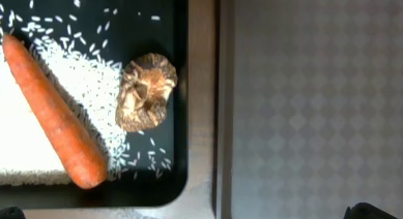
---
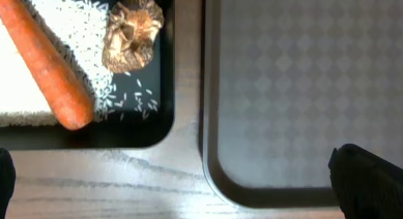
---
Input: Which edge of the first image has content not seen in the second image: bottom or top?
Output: top
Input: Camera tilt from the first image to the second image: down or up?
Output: down
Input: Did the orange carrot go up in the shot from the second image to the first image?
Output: no
